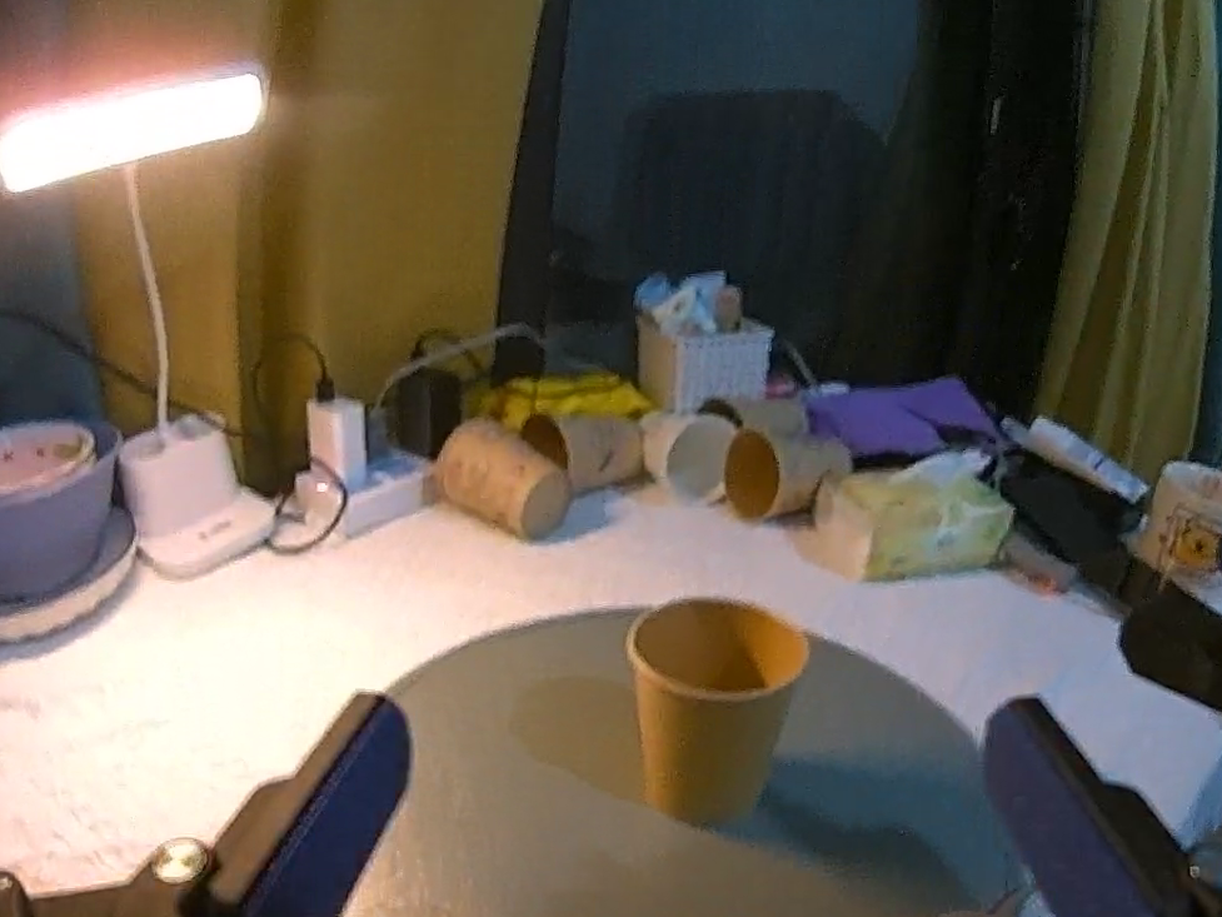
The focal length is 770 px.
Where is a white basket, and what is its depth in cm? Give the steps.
Location: (684, 369)
Endpoints: (639, 364), (768, 367)
Apparent size = √((768 - 639)² + (367 - 364)²) = 129 px
Actual size ≈ 11.6 cm
Distance = focal length × actual size / apparent size = 770 × 11.6 / 129 = 69.2 cm
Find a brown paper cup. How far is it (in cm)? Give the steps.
Location: (490, 472)
Endpoints: (483, 520), (524, 441)
Apparent size = √((524 - 483)² + (520 - 441)²) = 89 px
Actual size ≈ 6.2 cm
Distance = focal length × actual size / apparent size = 770 × 6.2 / 89 = 53.6 cm
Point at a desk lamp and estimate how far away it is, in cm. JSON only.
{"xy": [198, 517], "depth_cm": 46.2}
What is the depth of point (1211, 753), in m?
0.35
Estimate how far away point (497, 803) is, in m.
0.30
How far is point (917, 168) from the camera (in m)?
1.17
